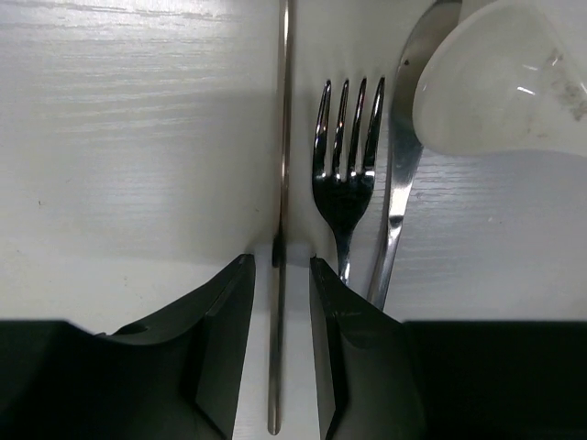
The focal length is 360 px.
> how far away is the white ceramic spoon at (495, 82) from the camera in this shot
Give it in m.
0.103 m
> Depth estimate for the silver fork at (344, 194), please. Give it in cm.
13.4 cm
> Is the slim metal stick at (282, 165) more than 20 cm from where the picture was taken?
No
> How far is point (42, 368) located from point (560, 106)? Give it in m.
0.146 m
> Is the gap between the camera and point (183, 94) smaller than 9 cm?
No
